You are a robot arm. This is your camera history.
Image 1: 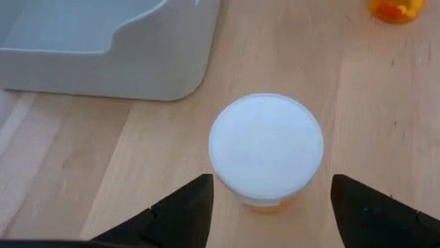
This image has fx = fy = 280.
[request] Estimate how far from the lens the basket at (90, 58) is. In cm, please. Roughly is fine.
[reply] 16 cm
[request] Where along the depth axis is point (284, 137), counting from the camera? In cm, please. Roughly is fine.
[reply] 10 cm
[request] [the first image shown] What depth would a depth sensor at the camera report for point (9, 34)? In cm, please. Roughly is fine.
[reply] 25 cm
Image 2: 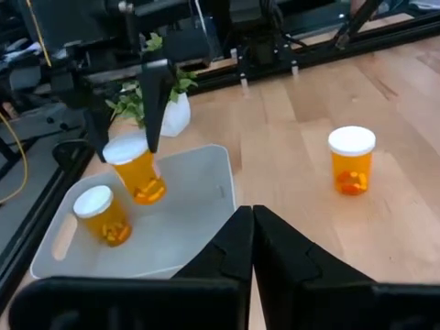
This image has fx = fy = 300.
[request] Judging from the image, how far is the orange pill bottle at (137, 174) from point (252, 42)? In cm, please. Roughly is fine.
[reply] 44 cm
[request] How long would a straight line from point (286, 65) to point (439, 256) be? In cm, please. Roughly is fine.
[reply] 45 cm
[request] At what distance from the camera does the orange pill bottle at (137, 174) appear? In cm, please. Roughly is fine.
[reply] 29 cm
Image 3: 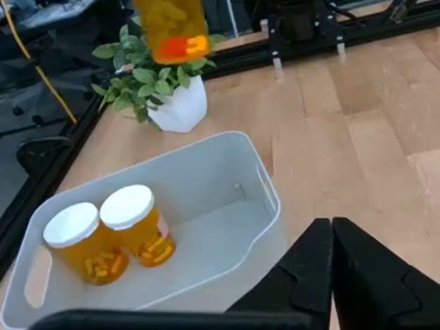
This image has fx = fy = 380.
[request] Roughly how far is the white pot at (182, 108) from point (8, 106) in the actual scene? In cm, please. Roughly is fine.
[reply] 318 cm
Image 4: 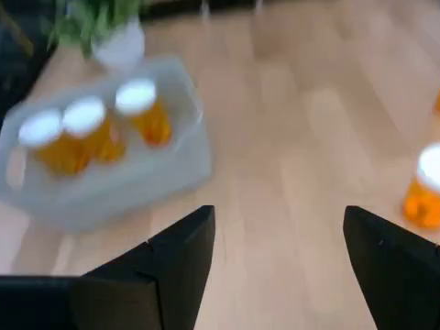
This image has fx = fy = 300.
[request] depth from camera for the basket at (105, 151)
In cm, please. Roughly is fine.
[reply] 35 cm
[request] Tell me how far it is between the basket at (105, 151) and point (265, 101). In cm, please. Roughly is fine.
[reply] 21 cm
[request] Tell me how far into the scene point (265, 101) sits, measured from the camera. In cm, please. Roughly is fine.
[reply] 39 cm
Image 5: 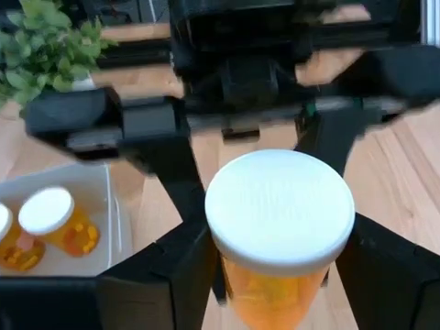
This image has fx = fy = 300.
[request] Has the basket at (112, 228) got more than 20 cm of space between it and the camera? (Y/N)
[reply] Y
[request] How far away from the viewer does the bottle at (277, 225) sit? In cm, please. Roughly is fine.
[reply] 9 cm
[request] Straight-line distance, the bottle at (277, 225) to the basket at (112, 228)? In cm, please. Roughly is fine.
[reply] 19 cm
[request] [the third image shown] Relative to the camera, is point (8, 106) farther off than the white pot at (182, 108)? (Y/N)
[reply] Y
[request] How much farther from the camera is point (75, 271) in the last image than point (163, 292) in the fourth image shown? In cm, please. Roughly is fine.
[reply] 24 cm
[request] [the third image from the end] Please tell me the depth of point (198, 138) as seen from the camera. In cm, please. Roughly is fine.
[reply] 52 cm
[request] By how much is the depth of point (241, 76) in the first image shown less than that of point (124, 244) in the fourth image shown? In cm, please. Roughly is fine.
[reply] 9 cm
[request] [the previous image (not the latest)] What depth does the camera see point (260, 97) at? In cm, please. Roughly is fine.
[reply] 40 cm
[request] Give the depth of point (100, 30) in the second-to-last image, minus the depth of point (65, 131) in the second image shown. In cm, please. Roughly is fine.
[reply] -230 cm
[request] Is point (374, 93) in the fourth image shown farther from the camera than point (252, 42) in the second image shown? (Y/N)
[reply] N
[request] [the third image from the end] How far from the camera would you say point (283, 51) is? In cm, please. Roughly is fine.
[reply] 62 cm
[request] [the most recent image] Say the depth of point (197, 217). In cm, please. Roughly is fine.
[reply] 9 cm
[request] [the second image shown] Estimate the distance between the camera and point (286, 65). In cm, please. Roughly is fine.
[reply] 61 cm
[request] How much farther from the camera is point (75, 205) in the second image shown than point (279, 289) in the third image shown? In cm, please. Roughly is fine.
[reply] 27 cm
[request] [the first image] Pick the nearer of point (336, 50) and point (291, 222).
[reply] point (291, 222)
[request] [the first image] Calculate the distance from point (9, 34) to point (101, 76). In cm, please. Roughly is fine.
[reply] 13 cm
